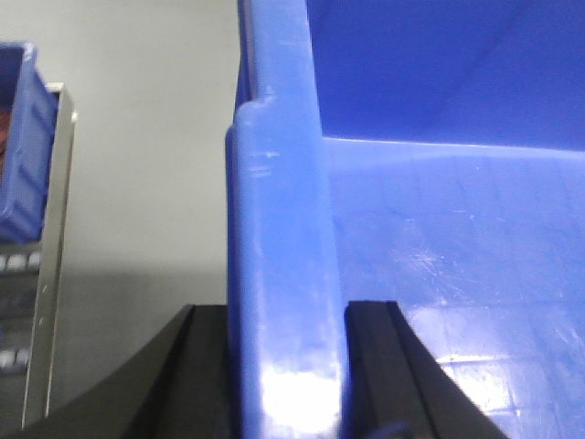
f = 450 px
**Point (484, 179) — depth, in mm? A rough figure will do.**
The depth is 327 millimetres.

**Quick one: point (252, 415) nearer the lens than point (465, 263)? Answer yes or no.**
yes

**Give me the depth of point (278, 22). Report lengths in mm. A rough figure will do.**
Roughly 106 millimetres.

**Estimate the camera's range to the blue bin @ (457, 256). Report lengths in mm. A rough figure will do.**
I'd say 302 millimetres.

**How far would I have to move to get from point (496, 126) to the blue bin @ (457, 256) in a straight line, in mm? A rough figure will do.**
Just about 93 millimetres.

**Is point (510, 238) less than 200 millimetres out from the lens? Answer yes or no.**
no

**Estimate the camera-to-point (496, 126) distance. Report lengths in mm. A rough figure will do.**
The camera is 313 millimetres from point (496, 126).

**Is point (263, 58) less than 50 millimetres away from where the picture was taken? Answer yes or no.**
no

